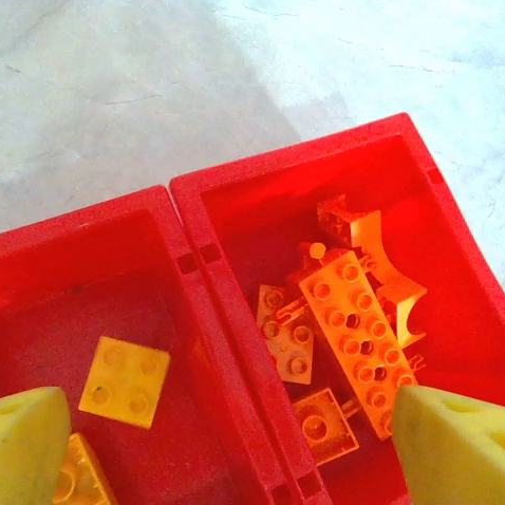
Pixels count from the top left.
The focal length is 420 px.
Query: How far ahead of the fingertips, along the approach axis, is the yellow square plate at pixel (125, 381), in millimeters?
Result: 67
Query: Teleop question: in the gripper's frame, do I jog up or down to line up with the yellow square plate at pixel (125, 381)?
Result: down
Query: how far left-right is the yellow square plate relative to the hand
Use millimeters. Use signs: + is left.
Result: 44
